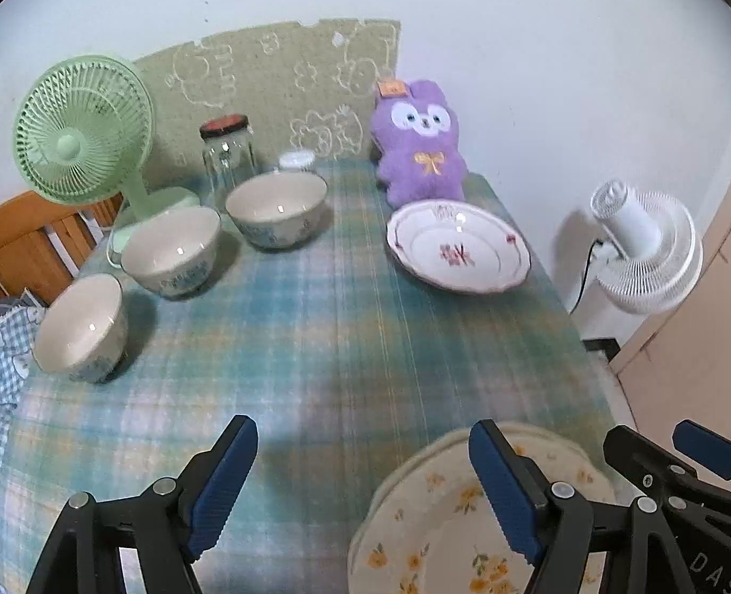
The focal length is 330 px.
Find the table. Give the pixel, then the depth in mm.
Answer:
[304,333], 313 mm

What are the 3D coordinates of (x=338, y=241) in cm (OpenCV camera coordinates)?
(-3.4, -7.1, 41.4)

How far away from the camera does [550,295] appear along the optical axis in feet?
1.183

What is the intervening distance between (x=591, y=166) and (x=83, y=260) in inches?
47.69

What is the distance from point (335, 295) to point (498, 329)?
0.577ft

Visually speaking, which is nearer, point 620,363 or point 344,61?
point 344,61

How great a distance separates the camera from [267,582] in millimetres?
159

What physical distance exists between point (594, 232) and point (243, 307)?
833 mm

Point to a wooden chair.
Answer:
(21, 242)

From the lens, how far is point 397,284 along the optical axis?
0.361m

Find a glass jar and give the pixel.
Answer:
[226, 152]

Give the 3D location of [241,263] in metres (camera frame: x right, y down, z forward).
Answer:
(-0.153, -0.043, 0.384)

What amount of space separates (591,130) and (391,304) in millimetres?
595

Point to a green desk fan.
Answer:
(83, 131)

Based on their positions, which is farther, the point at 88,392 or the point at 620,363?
the point at 620,363

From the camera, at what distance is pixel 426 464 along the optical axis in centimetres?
18.4

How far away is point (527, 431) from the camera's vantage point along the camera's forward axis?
0.209 metres

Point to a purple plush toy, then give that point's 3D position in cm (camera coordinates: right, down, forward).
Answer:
[422,140], at (8.0, -22.3, 42.4)

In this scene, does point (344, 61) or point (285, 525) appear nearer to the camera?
point (285, 525)

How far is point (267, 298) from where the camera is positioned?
0.345 meters

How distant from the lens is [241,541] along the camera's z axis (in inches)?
7.04

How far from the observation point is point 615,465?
0.097m
